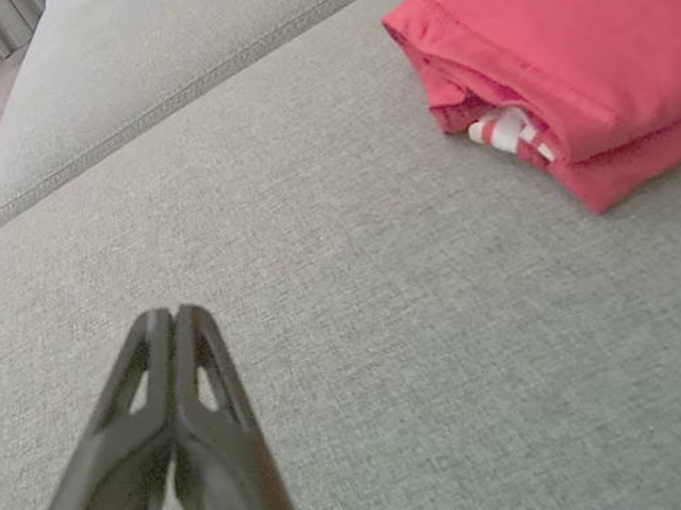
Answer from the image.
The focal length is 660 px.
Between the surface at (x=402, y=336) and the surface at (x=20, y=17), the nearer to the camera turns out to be the surface at (x=402, y=336).
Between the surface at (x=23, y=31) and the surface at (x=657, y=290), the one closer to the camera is the surface at (x=657, y=290).
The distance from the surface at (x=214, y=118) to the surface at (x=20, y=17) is 3489 mm.
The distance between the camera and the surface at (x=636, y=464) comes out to 159 mm.
